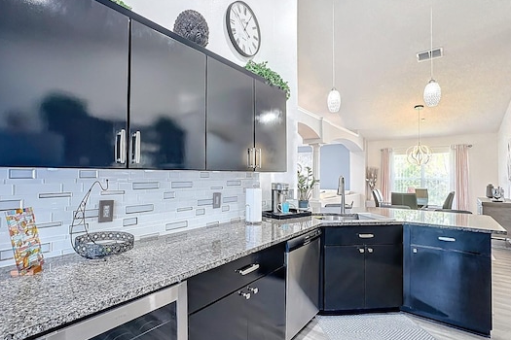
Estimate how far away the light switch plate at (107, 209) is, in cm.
169.1
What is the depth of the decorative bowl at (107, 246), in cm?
148.8
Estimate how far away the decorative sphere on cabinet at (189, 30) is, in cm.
198.4
